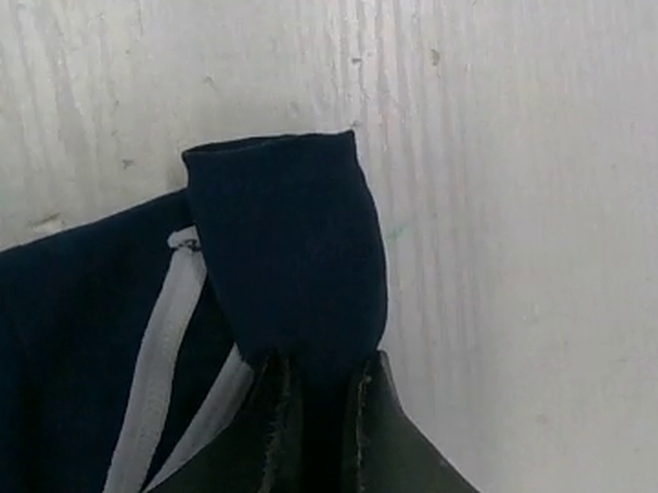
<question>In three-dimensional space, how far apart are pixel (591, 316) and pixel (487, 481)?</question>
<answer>About 4.6 cm.</answer>
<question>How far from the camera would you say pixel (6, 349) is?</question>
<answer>About 13.5 cm.</answer>
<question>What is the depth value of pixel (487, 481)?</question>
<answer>About 16.7 cm.</answer>
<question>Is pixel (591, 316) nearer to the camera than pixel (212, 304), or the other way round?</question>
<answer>Pixel (212, 304).</answer>
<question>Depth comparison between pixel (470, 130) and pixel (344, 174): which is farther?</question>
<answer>Pixel (470, 130).</answer>
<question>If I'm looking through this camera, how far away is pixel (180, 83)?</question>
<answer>About 14.2 cm.</answer>
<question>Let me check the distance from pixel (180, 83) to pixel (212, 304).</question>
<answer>About 4.4 cm.</answer>
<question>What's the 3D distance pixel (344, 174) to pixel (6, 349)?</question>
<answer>About 7.0 cm.</answer>
